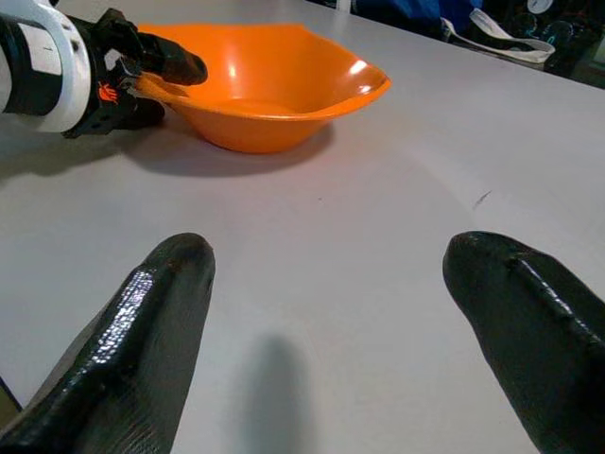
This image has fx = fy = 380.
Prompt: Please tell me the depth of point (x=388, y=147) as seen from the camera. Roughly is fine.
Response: The camera is separated from point (x=388, y=147) by 316 mm.

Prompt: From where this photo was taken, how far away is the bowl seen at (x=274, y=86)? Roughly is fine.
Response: Looking through the camera, the bowl seen at (x=274, y=86) is about 352 mm away.

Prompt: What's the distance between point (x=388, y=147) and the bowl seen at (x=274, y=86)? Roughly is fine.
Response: The distance separating point (x=388, y=147) and the bowl seen at (x=274, y=86) is roughly 121 mm.

